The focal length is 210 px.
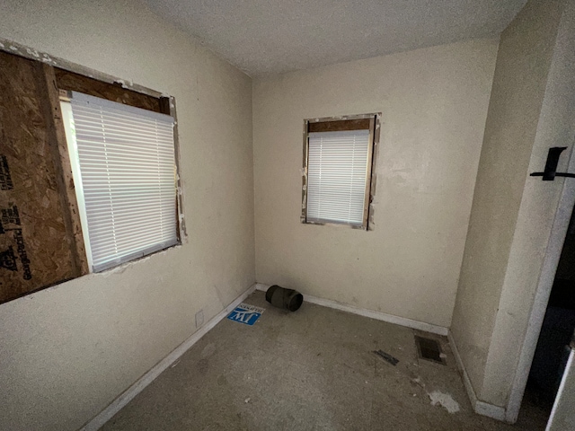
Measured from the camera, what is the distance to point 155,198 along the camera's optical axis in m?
1.60

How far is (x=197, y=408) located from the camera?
1430 millimetres

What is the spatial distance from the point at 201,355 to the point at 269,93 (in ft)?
8.83

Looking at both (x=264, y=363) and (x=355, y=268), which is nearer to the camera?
(x=264, y=363)

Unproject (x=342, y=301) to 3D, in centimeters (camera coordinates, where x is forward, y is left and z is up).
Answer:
(249, -64, -99)

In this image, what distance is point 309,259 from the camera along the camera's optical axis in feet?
8.44

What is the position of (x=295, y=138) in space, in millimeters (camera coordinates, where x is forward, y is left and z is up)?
(2383, -85, 853)

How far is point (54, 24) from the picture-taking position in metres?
1.04

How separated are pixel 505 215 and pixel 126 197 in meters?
2.42

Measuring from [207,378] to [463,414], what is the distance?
1784 millimetres

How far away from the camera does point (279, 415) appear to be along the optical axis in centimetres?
139

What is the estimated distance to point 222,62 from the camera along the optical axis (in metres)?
2.04

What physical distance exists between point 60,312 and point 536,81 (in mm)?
2837

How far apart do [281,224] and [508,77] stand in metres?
2.22

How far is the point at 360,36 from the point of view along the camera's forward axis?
5.48ft

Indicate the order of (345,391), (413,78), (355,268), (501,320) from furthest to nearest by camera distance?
1. (355,268)
2. (413,78)
3. (345,391)
4. (501,320)

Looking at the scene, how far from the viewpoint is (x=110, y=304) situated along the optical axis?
1.36m

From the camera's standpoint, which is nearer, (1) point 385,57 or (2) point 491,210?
(2) point 491,210

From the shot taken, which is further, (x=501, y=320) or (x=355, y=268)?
(x=355, y=268)

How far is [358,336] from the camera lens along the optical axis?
2094 mm

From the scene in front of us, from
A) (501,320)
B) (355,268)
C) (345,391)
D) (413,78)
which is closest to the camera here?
(501,320)

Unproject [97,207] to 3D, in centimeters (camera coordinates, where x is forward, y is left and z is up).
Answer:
(128, 114, 5)

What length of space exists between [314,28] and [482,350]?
8.37ft
